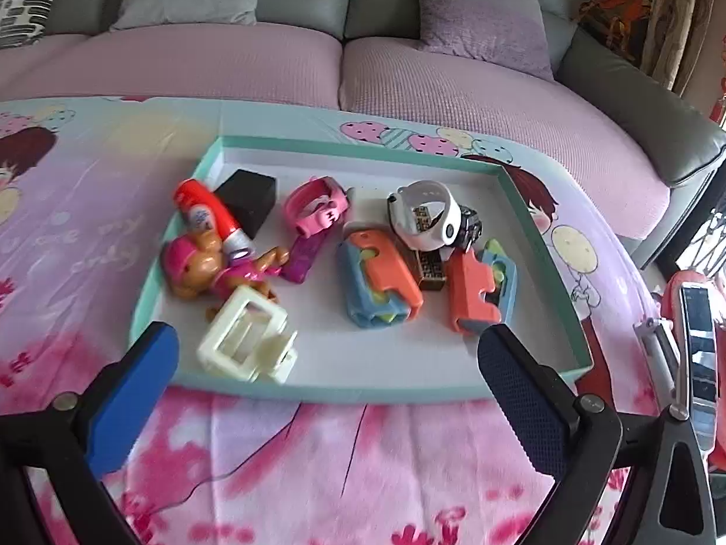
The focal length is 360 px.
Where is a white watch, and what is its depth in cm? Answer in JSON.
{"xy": [407, 199], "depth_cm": 26.1}
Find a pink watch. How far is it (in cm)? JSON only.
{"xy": [323, 214], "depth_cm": 25.5}
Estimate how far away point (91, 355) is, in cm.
18.5
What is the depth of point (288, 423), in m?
0.178
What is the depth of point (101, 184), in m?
0.306
